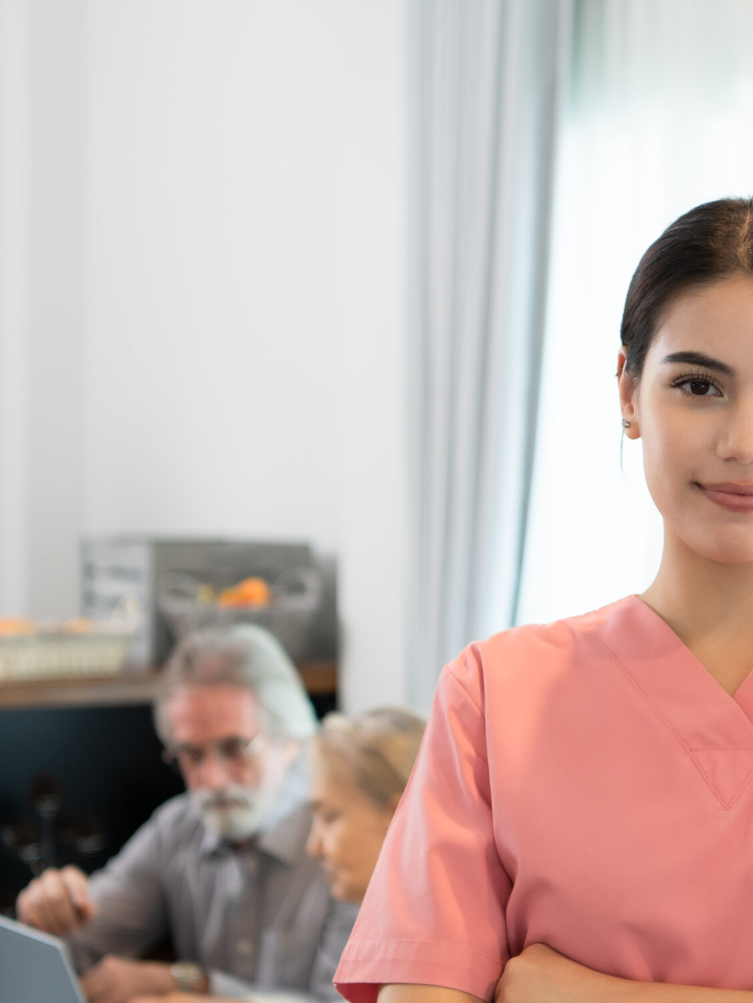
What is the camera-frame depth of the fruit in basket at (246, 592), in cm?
284.8
